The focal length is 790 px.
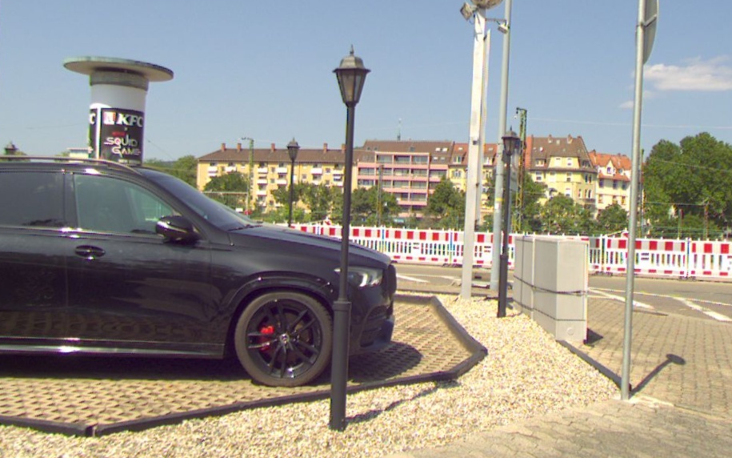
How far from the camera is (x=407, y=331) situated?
9.02 m

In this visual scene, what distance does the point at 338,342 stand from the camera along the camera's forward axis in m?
6.47

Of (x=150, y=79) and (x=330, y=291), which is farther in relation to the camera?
(x=150, y=79)

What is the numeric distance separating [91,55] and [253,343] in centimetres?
1244

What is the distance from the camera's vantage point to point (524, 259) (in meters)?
10.3

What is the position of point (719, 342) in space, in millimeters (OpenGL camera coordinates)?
(4368, -1342, -9805)

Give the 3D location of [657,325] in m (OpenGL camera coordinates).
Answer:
(4.00, -1.27, -10.89)

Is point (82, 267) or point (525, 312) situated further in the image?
point (525, 312)

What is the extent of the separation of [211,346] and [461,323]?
3723mm

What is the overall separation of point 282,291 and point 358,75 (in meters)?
2.01

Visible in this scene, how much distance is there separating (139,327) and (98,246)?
0.69m

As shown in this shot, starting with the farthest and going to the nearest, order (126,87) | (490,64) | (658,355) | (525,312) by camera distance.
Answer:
(126,87) > (490,64) > (525,312) > (658,355)

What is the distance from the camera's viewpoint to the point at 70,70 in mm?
18239

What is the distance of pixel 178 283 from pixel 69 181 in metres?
1.16

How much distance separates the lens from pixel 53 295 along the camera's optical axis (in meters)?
6.13

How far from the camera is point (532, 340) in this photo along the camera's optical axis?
8411 millimetres

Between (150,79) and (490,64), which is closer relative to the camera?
(490,64)

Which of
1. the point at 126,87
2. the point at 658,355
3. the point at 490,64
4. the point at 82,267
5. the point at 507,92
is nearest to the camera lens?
the point at 82,267

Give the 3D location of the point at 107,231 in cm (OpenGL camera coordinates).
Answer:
(-234, -1, -718)

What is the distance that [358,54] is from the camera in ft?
16.1

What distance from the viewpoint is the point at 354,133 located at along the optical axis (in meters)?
4.89

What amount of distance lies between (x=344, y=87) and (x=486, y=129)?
6.24 m

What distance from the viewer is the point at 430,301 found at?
11426 millimetres
